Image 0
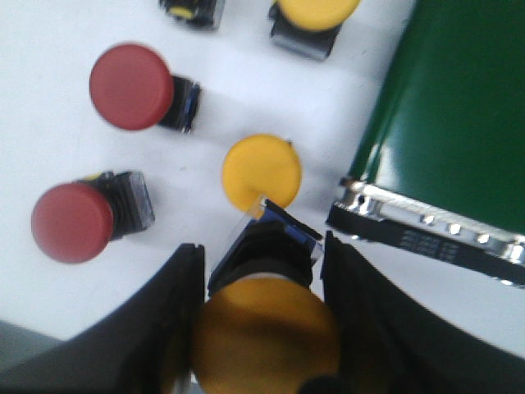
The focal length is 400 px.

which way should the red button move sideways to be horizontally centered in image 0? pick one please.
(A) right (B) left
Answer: A
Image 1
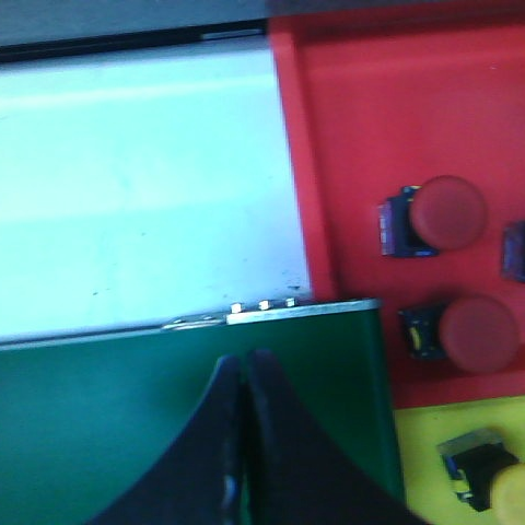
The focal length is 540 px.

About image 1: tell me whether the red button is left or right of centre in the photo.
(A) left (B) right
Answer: B
